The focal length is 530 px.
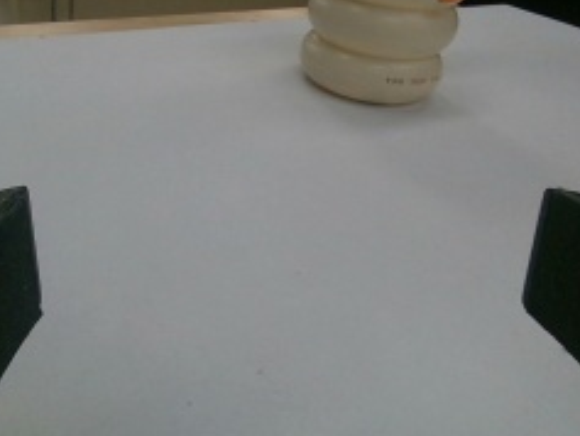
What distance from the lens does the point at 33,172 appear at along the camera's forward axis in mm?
244

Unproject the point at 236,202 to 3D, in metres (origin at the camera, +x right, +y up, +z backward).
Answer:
(-0.026, 0.008, -0.253)

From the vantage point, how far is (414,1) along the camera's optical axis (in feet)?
1.093

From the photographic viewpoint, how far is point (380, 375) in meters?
0.185

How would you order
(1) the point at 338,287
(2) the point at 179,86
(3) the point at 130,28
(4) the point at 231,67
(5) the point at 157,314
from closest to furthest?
(5) the point at 157,314 < (1) the point at 338,287 < (2) the point at 179,86 < (4) the point at 231,67 < (3) the point at 130,28

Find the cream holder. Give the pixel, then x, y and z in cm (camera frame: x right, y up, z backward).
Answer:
(385,15), at (5.9, 12.8, -34.0)

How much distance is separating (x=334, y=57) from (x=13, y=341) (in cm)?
31.8

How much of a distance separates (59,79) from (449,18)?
0.847 feet

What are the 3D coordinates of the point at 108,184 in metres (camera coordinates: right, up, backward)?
(-0.087, 0.016, -0.246)

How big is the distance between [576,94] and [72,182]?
0.409 m

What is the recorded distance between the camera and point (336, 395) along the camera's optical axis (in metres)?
0.175

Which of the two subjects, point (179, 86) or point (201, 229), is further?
point (179, 86)

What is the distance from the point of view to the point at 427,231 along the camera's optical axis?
0.260m

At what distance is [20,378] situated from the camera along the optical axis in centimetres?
15.6

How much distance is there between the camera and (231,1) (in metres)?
1.630

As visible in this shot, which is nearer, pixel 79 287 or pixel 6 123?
pixel 79 287

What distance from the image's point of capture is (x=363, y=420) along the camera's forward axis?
0.169m

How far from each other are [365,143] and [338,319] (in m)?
0.153
